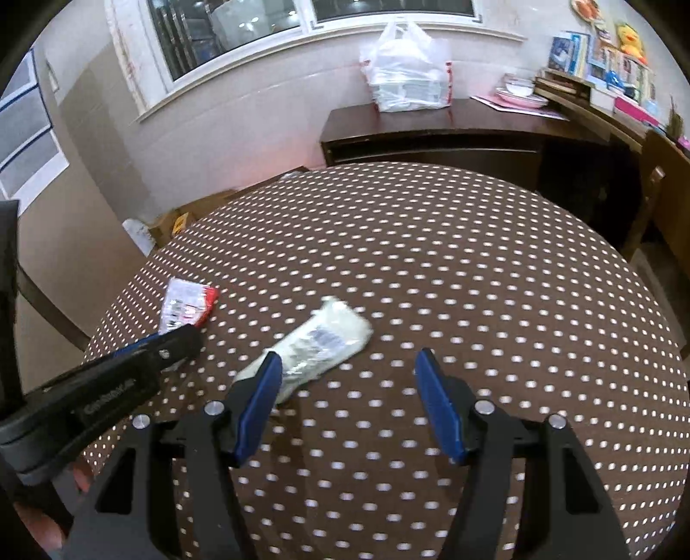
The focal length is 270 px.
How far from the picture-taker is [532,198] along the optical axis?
7.53 inches

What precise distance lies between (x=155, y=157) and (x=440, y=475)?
1.388 m

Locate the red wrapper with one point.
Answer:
(187, 303)

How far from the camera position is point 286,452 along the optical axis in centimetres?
10.9

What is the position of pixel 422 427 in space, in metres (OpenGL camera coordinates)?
(0.034, -0.063, -0.106)

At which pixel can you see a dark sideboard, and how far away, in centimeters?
(431, 129), 50.7 centimeters

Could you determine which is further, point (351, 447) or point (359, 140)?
point (359, 140)

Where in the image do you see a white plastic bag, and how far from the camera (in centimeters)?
(405, 73), 53.9 centimeters

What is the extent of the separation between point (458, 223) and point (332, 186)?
136mm

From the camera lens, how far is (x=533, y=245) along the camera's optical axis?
158mm

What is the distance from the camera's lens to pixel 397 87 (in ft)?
1.878

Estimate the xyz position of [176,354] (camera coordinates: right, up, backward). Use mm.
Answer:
(-99, -38, -126)

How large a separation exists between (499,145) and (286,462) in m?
0.716

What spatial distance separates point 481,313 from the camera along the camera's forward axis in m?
0.136

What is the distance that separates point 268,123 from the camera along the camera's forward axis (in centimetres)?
82.8

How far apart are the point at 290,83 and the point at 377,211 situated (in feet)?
2.807

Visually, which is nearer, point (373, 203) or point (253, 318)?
point (253, 318)

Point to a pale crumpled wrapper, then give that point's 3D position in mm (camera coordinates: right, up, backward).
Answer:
(324, 344), at (-13, -30, -141)

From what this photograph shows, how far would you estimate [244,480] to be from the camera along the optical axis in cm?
10.0

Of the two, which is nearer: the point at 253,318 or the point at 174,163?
the point at 253,318

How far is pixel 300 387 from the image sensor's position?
0.131 m
